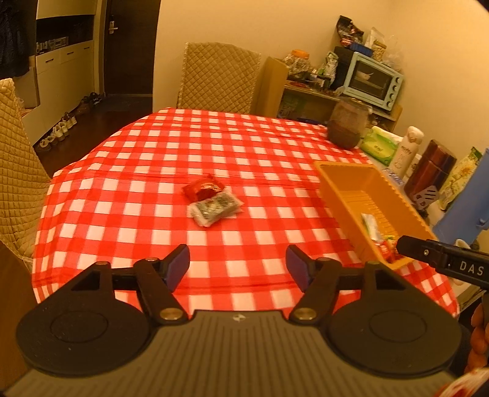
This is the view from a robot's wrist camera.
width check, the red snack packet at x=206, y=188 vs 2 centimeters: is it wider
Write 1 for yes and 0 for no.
1
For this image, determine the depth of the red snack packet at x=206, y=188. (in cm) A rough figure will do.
39 centimeters.
